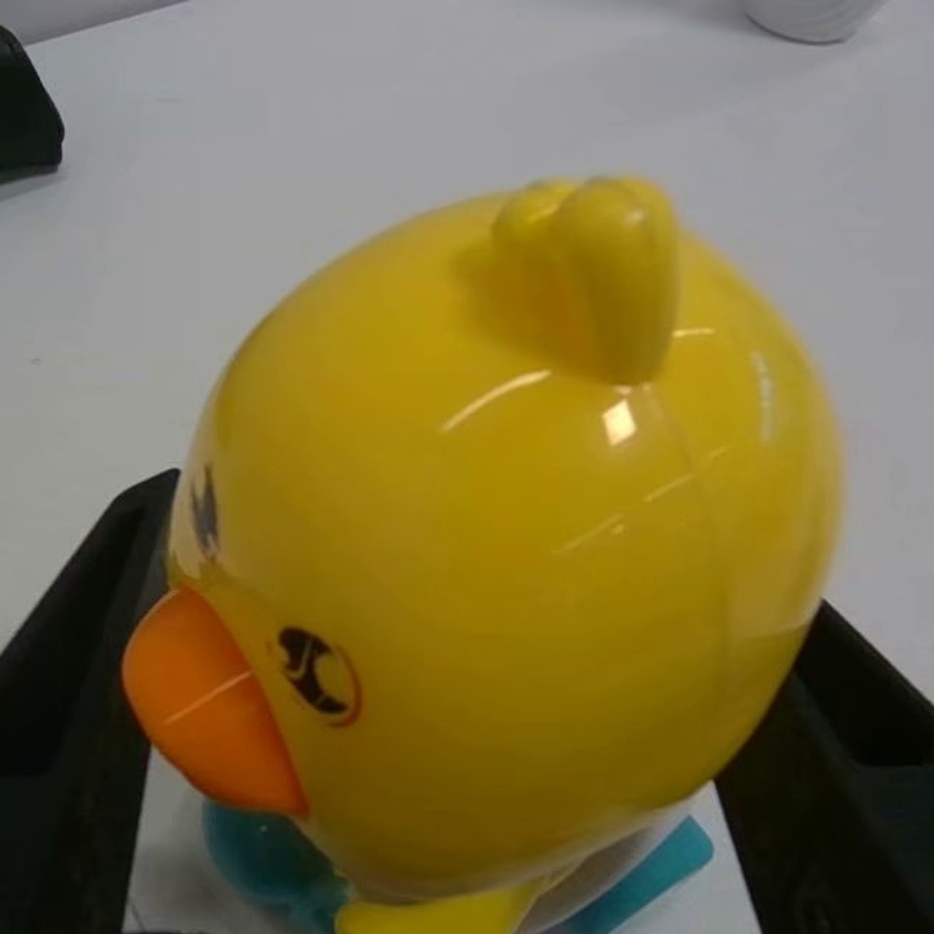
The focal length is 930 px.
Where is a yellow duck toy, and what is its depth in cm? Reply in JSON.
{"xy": [507, 510], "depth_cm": 6.1}
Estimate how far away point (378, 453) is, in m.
0.063
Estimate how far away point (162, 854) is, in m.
0.158
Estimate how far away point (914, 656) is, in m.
0.177
